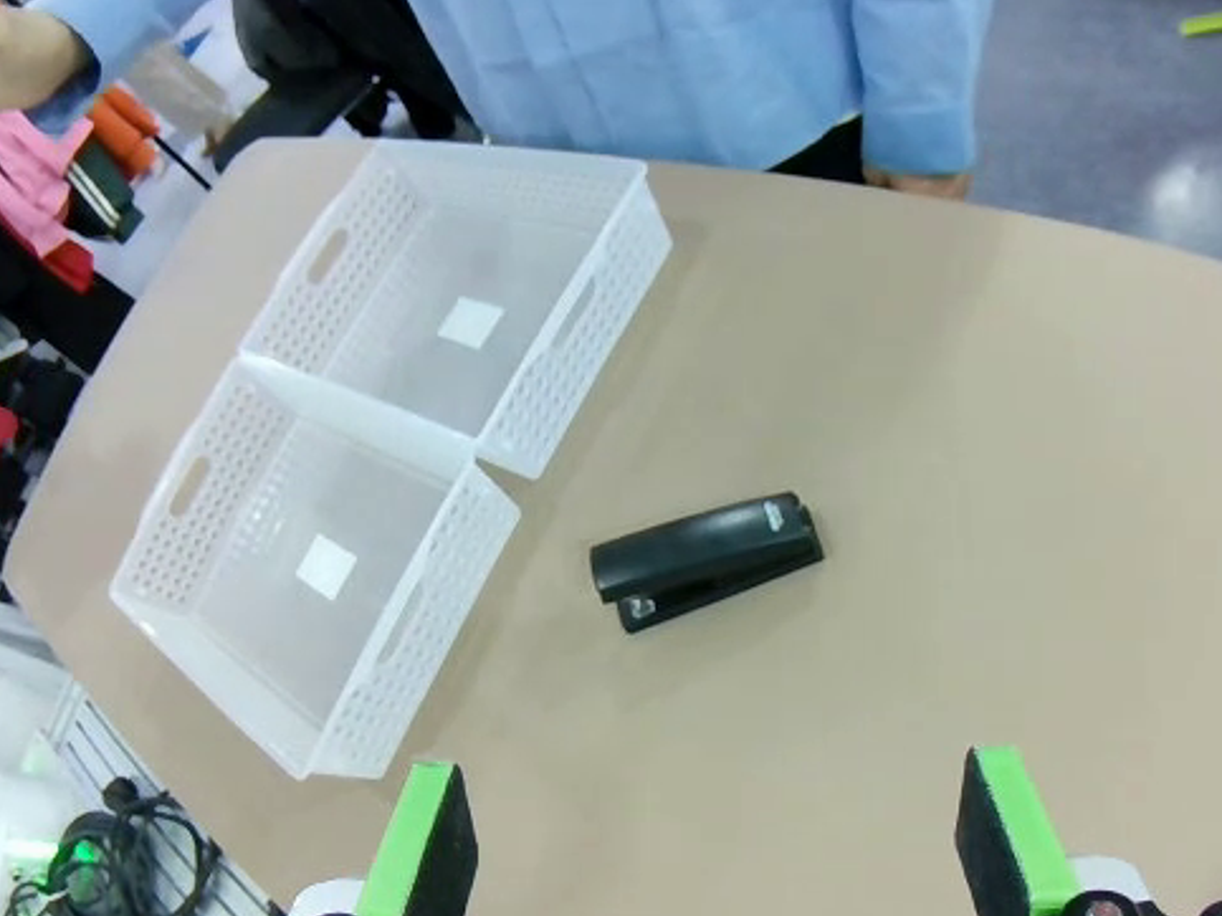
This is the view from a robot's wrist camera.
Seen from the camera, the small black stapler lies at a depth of 46.4 centimeters.
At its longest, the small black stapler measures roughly 11.2 centimeters.
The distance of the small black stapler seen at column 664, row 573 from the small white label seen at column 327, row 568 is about 29.2 centimeters.
